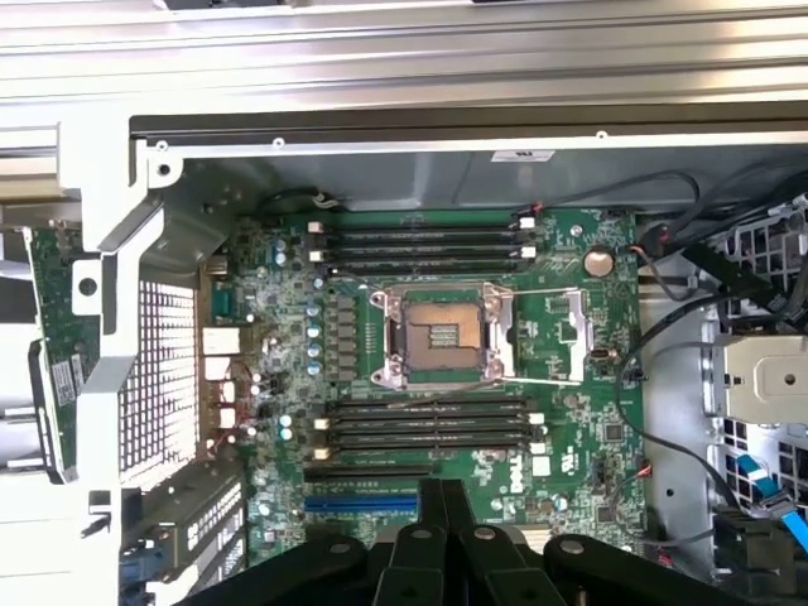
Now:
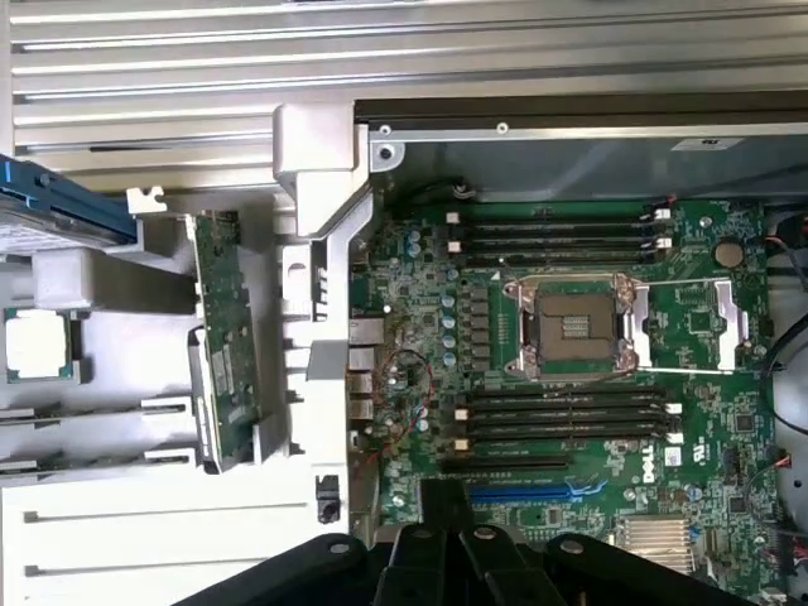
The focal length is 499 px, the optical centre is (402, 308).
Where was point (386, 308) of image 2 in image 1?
[249, 318]
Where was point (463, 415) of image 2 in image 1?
[323, 425]
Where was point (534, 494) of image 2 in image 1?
[401, 503]
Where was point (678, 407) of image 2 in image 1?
[540, 417]
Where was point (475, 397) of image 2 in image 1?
[338, 406]
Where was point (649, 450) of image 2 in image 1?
[517, 459]
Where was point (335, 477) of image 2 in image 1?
[106, 493]
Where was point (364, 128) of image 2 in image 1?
[141, 143]
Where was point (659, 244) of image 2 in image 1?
[523, 253]
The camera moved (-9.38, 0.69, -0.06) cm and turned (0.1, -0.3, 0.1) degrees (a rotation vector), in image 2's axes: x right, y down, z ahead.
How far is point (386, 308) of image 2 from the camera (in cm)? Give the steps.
Match in image 1: (249, 318)
Lens distortion: small
With the camera's turn undone = (249, 318) rotated by (-0.1, 0.3, -0.1) degrees = (252, 319)
Parallax in x = 252 - 386 = -134 px
Pixels from centre = 252 - 402 = -150 px
Depth = (focal length * move right - pixels from centre * move ahead) / parallax = (499 * (-9.38) - (-150) * (-0.06)) / (-134) = (-4680.62 - 9) / (-134) = -4689.62 / (-134) = 35.0 cm
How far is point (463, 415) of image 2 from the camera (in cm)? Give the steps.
Match in image 1: (323, 425)
Lens distortion: small
With the camera's turn undone = (323, 425) rotated by (-0.1, 0.3, -0.1) degrees = (326, 426)
Parallax in x = 326 - 463 = -137 px
Pixels from centre = 326 - 402 = -76 px
Depth = (focal length * move right - pixels from centre * move ahead) / parallax = (499 * (-9.38) - (-76) * (-0.06)) / (-137) = (-4680.62 - 4.56) / (-137) = -4685.18 / (-137) = 34.2 cm
